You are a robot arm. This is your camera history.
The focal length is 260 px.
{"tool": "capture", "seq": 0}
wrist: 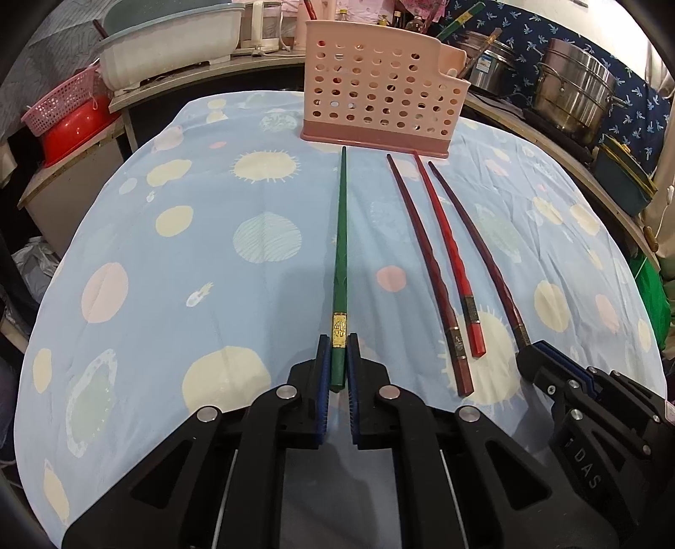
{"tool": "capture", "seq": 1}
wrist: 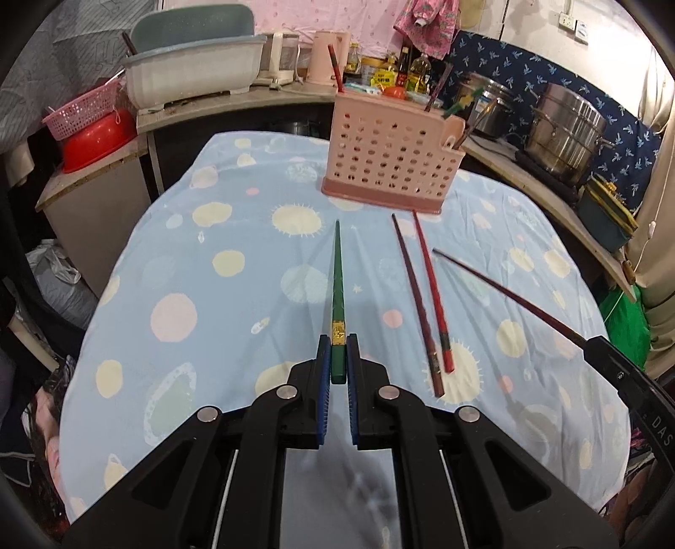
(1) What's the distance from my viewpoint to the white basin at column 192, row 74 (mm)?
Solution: Roughly 441 mm.
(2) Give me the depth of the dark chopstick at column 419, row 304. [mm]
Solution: It's roughly 248 mm from the lens.
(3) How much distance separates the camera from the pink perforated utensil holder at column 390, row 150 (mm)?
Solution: 302 mm, roughly.
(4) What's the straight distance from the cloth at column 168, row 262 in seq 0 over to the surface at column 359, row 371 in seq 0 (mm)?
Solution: Approximately 144 mm.
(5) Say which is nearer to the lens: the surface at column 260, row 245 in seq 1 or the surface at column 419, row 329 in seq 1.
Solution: Going with the surface at column 419, row 329 in seq 1.
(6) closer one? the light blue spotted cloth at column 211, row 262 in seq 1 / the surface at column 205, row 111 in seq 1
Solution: Should be the light blue spotted cloth at column 211, row 262 in seq 1.
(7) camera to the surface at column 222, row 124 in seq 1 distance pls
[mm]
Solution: 570 mm.
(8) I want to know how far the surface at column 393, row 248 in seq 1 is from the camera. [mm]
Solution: About 302 mm.
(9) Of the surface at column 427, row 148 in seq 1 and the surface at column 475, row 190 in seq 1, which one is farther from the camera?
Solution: Looks like the surface at column 475, row 190 in seq 1.
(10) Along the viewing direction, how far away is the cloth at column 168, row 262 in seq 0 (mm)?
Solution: Around 149 mm.
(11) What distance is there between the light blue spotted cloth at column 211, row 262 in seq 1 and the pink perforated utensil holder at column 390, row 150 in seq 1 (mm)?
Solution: Best guess: 252 mm.
